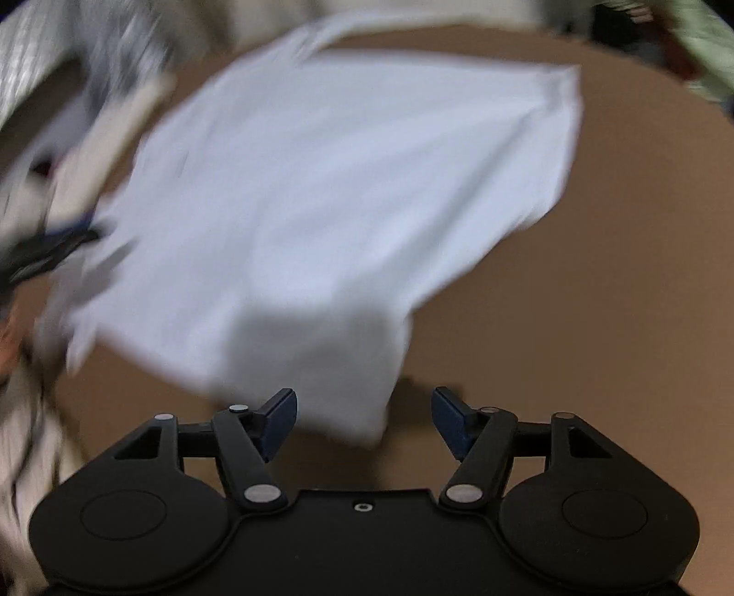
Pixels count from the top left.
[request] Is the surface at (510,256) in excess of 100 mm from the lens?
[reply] yep
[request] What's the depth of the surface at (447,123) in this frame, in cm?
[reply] It's about 22.8 cm away.
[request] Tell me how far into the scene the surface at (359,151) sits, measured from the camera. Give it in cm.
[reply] 23.5 cm from the camera.
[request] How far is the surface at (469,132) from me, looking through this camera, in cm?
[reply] 22.0 cm.
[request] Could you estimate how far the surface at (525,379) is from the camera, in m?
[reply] 0.154 m from the camera.
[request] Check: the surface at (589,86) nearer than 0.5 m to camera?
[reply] yep
